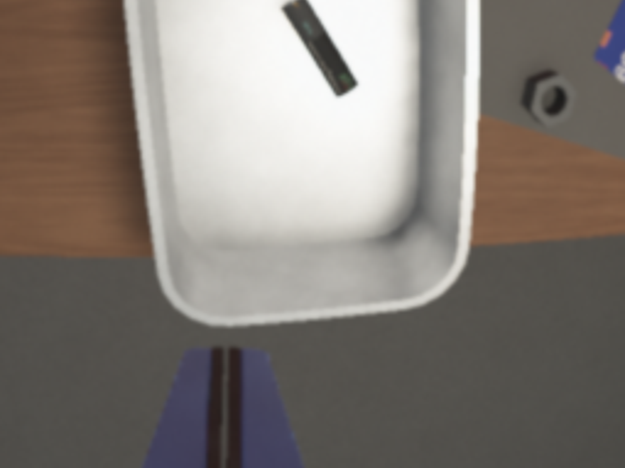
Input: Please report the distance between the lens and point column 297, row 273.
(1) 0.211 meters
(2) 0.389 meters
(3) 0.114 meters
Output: 2
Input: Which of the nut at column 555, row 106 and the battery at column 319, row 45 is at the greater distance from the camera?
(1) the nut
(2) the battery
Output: 1
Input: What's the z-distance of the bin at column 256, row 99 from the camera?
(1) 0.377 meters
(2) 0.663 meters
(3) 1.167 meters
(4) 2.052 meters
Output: 1
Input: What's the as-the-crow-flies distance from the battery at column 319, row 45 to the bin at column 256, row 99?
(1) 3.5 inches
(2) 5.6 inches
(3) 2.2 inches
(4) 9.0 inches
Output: 3
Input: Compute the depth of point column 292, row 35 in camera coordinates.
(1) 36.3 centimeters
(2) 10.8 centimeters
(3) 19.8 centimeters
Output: 1
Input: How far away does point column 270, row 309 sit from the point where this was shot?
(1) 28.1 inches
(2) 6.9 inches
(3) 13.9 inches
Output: 3
